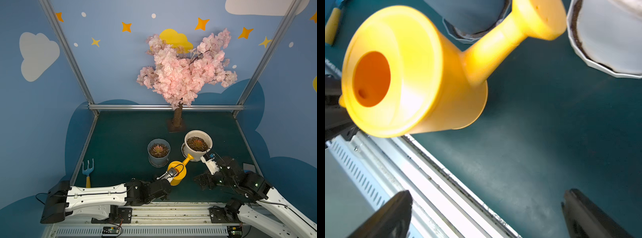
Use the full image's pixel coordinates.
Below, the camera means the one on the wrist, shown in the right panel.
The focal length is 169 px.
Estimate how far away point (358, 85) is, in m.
0.14
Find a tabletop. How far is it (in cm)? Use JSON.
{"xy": [608, 147], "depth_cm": 22.5}
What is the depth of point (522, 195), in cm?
24.9
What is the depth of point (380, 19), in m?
0.13
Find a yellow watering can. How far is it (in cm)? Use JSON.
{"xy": [412, 73], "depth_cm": 11.6}
